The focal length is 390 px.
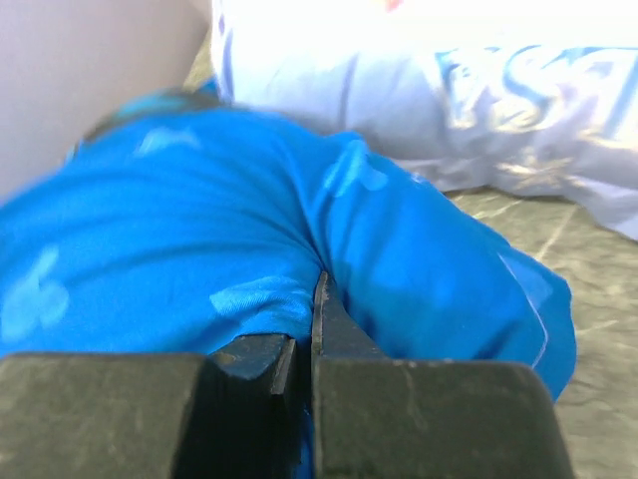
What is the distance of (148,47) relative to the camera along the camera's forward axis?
0.740 metres

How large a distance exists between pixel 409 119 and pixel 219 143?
0.800 ft

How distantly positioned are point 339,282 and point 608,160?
0.976 feet

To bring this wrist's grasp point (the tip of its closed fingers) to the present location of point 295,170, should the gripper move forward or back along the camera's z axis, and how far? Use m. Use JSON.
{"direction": "forward", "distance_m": 0.026}

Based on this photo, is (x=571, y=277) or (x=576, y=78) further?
(x=571, y=277)

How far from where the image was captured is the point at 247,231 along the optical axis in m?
0.154

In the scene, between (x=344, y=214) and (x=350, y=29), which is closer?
(x=344, y=214)

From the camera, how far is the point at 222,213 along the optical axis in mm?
160

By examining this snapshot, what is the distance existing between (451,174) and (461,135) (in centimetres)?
6.3

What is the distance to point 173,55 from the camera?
30.92 inches

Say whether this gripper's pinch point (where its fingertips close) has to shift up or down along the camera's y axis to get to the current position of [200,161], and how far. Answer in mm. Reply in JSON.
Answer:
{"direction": "up", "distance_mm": 54}

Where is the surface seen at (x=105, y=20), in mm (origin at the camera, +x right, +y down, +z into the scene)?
(-384, -375, 670)

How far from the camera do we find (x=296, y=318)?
0.100 metres

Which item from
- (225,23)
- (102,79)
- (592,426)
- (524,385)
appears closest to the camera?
(524,385)

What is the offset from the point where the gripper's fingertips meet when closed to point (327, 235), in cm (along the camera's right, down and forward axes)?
(0.6, -1.9, 0.7)

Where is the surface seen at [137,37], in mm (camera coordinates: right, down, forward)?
(-352, -371, 720)

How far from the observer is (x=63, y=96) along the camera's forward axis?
2.090ft

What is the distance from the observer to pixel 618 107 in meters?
0.287

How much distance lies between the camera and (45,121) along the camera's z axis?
62.1 centimetres

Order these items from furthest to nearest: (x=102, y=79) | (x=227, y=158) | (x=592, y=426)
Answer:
(x=102, y=79)
(x=592, y=426)
(x=227, y=158)

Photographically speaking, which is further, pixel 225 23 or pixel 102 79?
pixel 102 79

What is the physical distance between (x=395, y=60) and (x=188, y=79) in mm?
589

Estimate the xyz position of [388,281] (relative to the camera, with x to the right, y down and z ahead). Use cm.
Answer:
(2.3, 1.7, 14.6)

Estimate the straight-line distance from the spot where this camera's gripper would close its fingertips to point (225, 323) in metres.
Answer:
0.036

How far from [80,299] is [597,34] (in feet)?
1.161

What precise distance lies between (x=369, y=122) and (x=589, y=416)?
1.113ft

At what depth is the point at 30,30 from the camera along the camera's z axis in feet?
1.932
